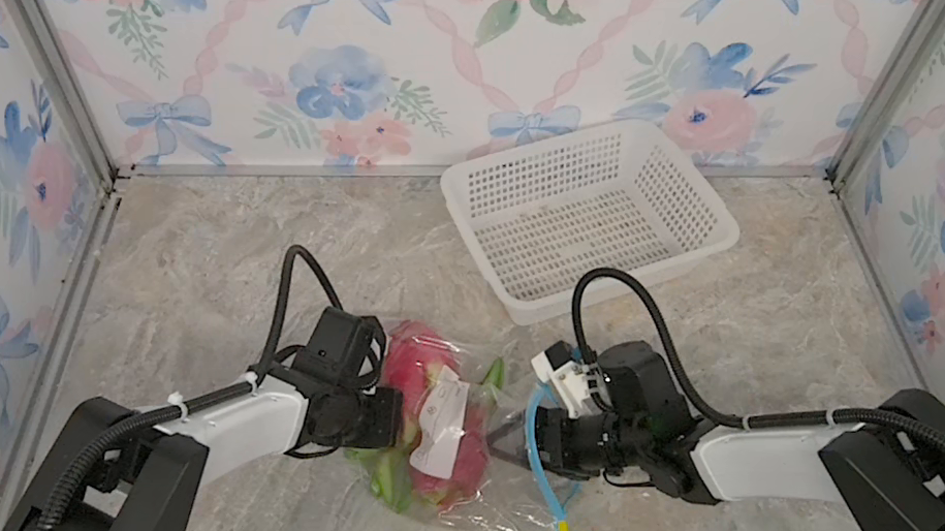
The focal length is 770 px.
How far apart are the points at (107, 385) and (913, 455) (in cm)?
87.7
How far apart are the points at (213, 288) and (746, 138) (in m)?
0.846
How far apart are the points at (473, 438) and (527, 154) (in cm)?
45.4
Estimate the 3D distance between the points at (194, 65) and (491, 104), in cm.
43.8
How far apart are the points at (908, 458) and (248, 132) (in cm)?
96.5
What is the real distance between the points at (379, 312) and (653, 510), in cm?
42.6
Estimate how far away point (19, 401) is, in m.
1.023
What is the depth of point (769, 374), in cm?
100.3
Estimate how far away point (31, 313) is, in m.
1.066
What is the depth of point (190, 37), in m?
1.070
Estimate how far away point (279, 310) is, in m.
0.699
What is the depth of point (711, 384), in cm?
99.3
